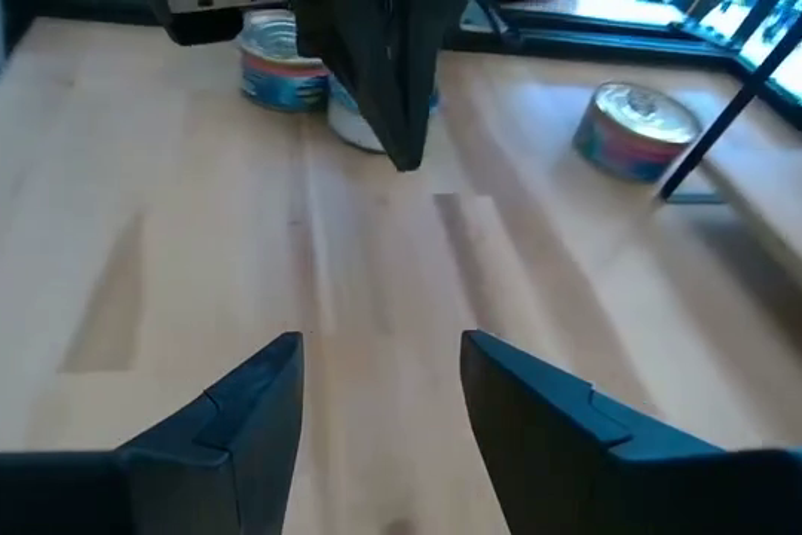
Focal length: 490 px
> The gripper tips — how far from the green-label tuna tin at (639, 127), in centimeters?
35.8 centimeters
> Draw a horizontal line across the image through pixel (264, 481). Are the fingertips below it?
no
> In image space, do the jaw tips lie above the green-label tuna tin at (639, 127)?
no
